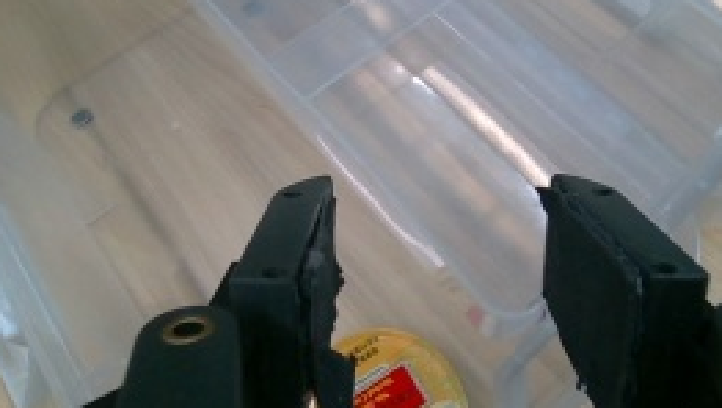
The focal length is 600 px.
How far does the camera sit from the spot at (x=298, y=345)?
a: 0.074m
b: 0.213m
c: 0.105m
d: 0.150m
a
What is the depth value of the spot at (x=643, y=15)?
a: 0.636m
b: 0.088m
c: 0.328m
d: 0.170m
c
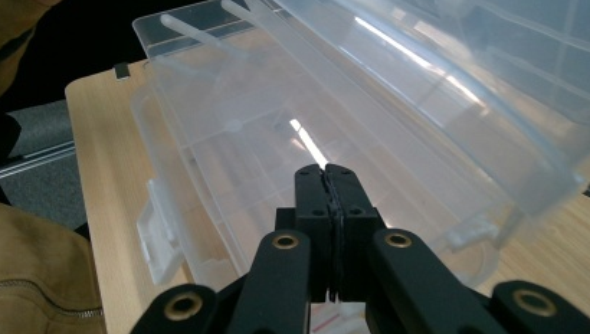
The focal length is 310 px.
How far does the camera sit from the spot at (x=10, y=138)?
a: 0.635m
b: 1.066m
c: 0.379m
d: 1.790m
c
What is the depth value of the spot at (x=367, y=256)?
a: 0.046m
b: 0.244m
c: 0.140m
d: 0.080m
d
